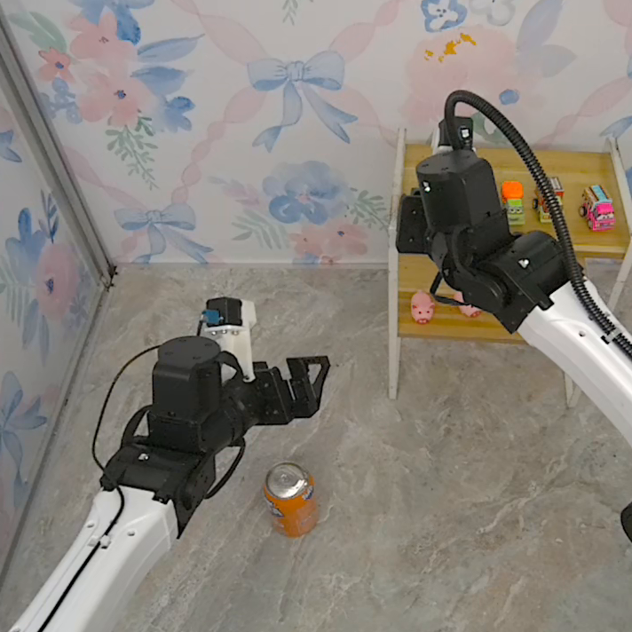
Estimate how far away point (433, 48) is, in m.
0.951
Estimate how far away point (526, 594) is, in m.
0.867
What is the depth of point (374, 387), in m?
1.070
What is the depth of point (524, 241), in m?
0.593
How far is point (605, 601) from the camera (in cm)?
86.4
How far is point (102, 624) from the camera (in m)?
0.473
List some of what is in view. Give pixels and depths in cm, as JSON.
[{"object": "orange soda can", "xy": [289, 491], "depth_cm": 83.2}]
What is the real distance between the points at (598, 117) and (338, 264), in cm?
52.0
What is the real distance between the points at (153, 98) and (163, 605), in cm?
72.5
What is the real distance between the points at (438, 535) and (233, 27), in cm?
76.3
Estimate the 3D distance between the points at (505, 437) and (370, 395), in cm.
22.0
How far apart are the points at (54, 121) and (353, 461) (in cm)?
69.8
